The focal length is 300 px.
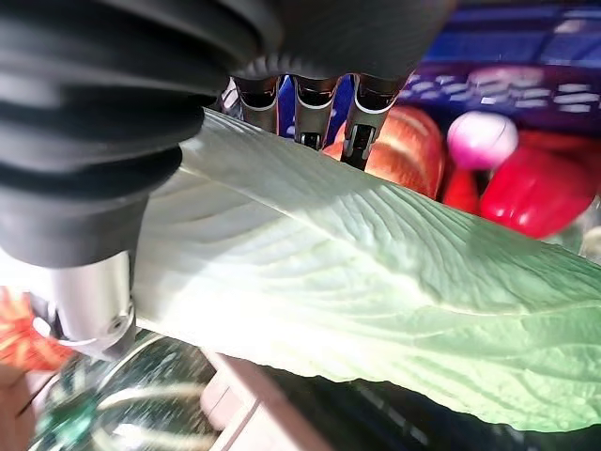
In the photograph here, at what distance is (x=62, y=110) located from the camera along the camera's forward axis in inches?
1.66

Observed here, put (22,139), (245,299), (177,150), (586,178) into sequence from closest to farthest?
(22,139) → (177,150) → (245,299) → (586,178)

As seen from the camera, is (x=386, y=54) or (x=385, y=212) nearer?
(x=386, y=54)

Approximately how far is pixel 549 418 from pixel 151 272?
0.158 m

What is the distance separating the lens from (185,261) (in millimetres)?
90

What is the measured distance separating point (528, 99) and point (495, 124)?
0.041 metres

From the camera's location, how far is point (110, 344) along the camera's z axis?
87mm

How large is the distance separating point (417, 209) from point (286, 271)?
0.187 feet

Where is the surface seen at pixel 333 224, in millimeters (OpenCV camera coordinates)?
(15, -5, 96)

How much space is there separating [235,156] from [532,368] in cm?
12.8

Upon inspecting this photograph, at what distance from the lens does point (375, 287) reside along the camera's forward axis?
95 mm

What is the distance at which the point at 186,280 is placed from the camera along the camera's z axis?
0.091 meters

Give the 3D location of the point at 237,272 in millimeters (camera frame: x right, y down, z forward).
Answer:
(-15, 10, 91)

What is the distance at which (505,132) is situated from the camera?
0.287 metres

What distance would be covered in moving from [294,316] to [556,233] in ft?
1.003

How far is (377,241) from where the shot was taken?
98mm

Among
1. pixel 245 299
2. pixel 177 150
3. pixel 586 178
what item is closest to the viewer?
pixel 177 150

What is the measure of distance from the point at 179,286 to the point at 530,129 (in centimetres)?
35.2

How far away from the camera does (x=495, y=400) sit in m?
0.109

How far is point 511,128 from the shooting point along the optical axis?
28.6 centimetres

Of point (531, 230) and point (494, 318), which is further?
point (531, 230)

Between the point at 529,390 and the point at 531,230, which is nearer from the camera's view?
the point at 529,390

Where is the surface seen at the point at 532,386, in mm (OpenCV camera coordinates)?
(89, 53, 106)
